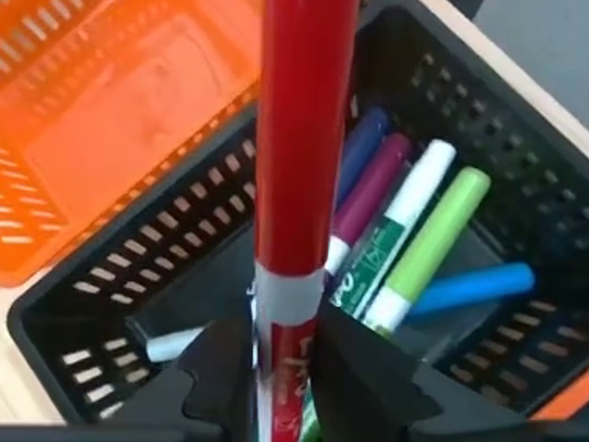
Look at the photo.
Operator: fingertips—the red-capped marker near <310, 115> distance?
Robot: It's 5.8 cm.
